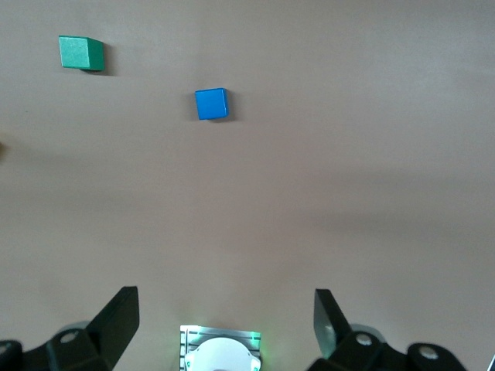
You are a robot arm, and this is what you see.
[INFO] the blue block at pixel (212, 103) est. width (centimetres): 5.3
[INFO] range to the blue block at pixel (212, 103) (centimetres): 52.1
